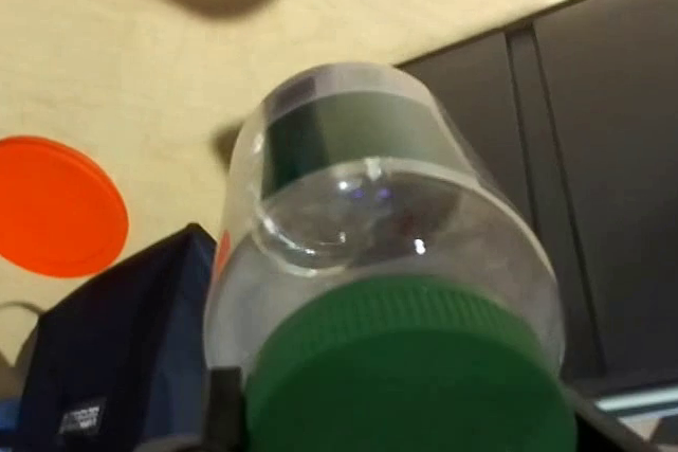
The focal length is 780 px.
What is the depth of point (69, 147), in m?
0.666
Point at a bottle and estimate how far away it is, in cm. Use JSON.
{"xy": [387, 323], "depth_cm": 13.2}
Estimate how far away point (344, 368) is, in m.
0.133
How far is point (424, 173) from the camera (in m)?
0.165
